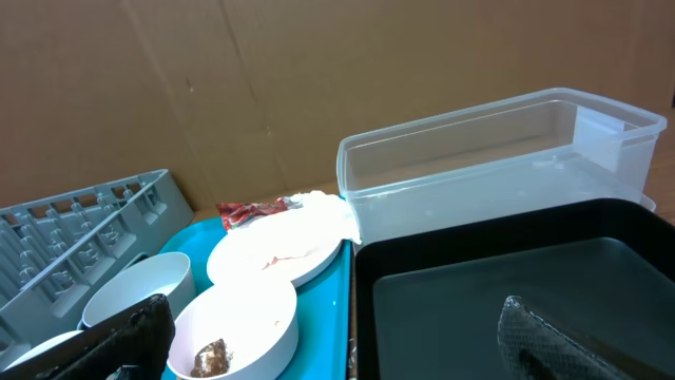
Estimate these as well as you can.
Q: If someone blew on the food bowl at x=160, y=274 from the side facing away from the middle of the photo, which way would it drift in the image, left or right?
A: Right
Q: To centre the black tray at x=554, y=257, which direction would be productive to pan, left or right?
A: Right
